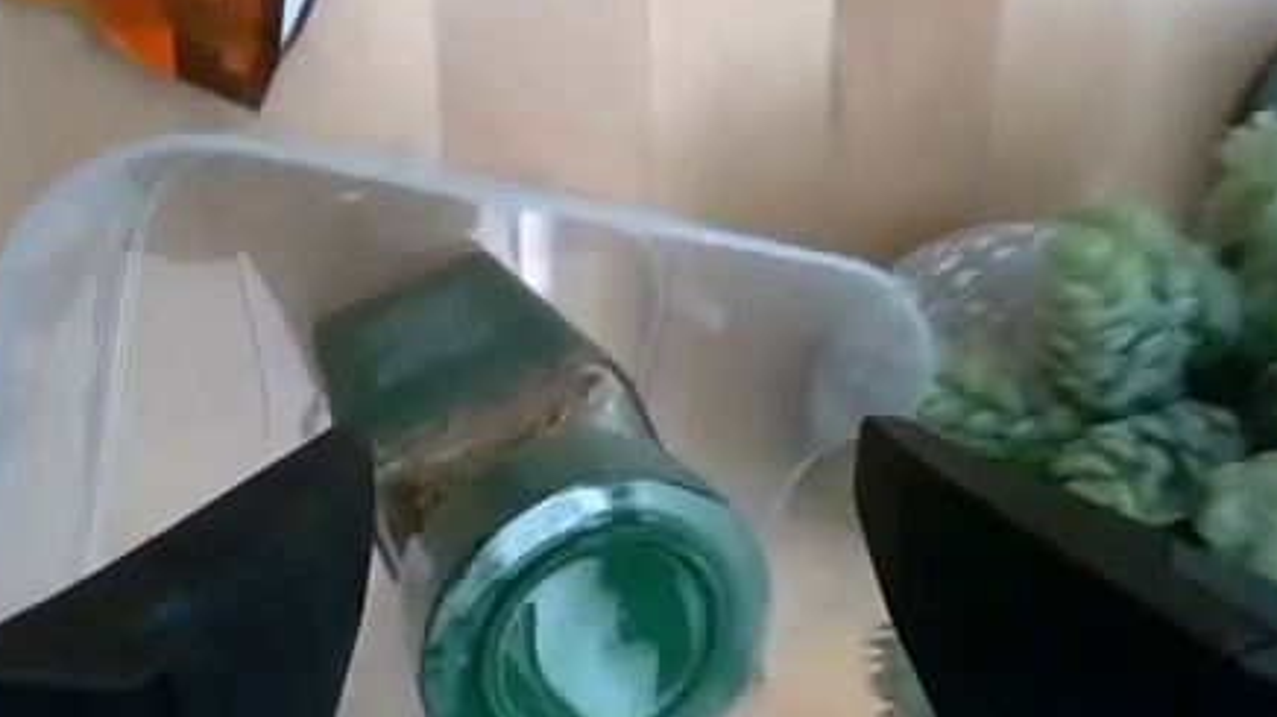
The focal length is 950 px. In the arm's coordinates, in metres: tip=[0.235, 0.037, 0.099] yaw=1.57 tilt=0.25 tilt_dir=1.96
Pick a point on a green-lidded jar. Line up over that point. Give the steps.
Green-lidded jar: pixel (560, 575)
Spot straight below the gripper: (585, 440)
Gap right in the image: about -0.006 m
Gap up in the image: about -0.012 m
Image right, in the arm's axes = (cos(yaw), sin(yaw)) = (cos(1.57), sin(1.57)) = (0.001, 1.000)
Image up, in the arm's axes = (-sin(yaw), cos(yaw)) = (-1.000, 0.001)
Move = gap right * image right + gap up * image up = -0.006 * (0.001, 1.000) + (-0.012) * (-1.000, 0.001) = (0.012, -0.006) m
Target = tip + move = (0.235, 0.037) + (0.012, -0.006) = (0.247, 0.031) m
Distance to move = sqrt(0.012^2 + (-0.006)^2) = 0.013 m
Lined up before the move (within 0.02 m)? 0.013 < 0.02, so yes
